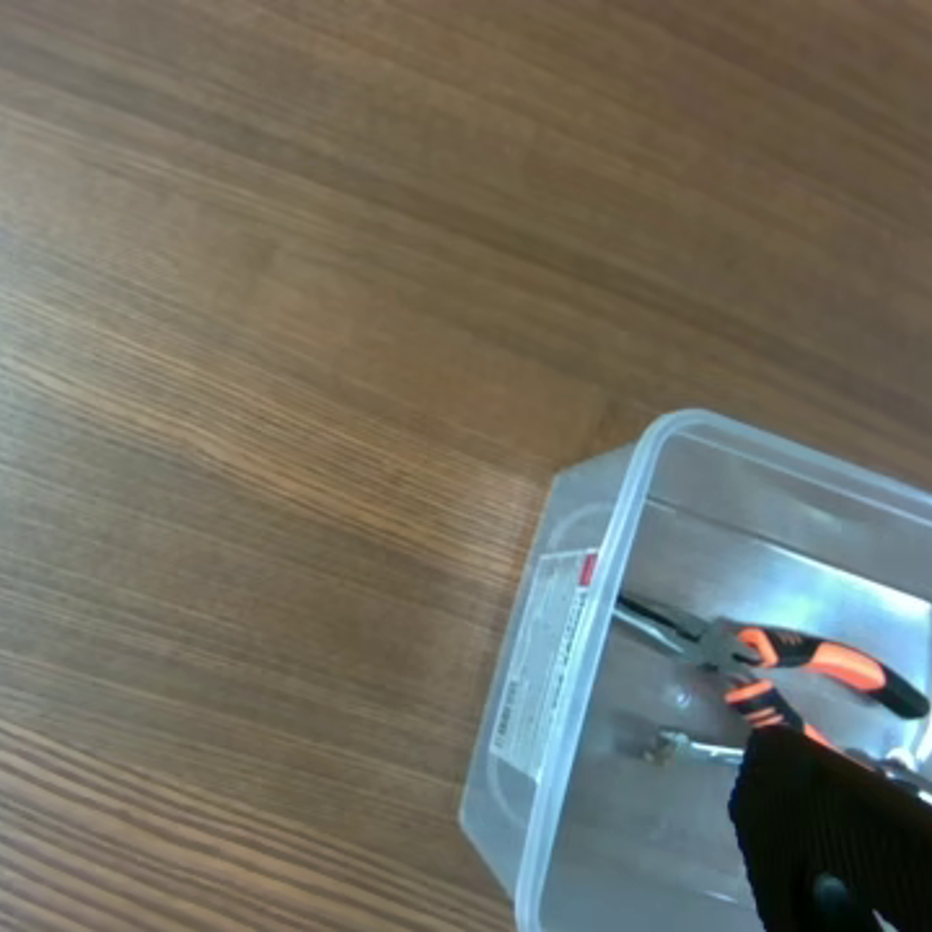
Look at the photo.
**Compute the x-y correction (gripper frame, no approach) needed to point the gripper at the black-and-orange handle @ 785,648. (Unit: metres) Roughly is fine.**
Right by 0.20 m, down by 0.16 m.

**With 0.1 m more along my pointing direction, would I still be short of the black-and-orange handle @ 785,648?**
Yes.

